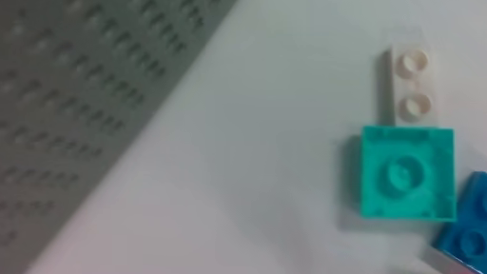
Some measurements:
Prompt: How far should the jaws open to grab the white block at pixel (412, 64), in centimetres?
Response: ~1.5 centimetres

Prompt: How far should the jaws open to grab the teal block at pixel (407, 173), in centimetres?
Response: ~3.2 centimetres

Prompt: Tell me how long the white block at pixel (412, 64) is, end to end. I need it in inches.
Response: ~1.2 inches

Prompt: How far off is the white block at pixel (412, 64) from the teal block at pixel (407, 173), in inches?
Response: ~1.6 inches

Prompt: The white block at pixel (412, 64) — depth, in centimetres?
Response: ~21.1 centimetres

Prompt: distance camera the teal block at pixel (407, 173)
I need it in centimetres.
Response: ~20.6 centimetres

